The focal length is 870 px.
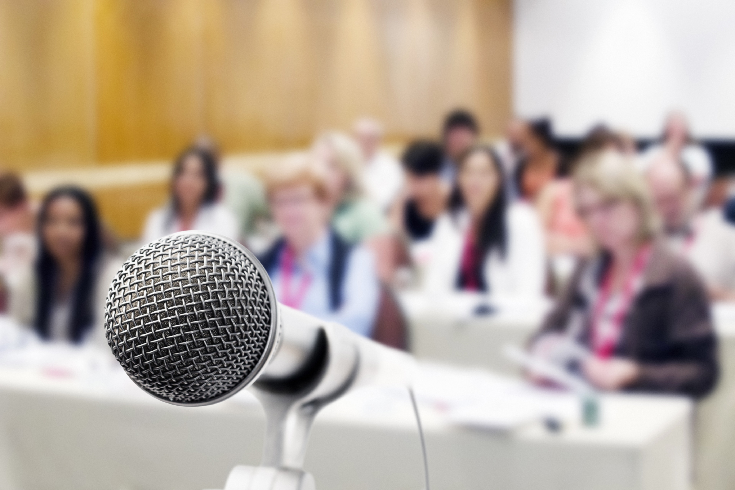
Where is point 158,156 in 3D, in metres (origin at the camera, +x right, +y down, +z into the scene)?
(-1.45, -0.61, 6.05)

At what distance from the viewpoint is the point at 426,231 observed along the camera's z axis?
206 inches

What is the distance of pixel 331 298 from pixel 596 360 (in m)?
0.93

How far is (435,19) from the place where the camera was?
30.9ft

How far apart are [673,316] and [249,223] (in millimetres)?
3061

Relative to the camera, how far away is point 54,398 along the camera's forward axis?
2.63 meters

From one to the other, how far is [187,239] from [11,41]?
490 cm

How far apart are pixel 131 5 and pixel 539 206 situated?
2985 mm

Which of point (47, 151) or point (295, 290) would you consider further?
point (47, 151)

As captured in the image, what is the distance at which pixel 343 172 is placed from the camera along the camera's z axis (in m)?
4.48

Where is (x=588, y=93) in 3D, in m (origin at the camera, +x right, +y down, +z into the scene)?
(2.50, -1.72, 9.88)

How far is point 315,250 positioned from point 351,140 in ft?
13.0

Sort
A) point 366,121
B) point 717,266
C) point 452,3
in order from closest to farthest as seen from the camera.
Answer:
1. point 717,266
2. point 366,121
3. point 452,3

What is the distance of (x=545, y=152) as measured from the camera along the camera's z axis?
630 cm

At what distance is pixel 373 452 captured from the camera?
88.0 inches

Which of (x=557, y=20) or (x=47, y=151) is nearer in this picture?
(x=47, y=151)

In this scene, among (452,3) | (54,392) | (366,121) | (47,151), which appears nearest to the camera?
(54,392)

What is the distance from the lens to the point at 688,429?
7.90 feet

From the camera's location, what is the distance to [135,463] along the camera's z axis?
8.26 ft

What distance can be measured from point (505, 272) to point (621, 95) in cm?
646

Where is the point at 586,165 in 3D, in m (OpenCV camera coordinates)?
(0.73, -0.26, 2.91)

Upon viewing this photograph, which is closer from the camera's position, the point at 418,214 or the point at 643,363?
the point at 643,363

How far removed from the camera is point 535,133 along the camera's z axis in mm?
6426
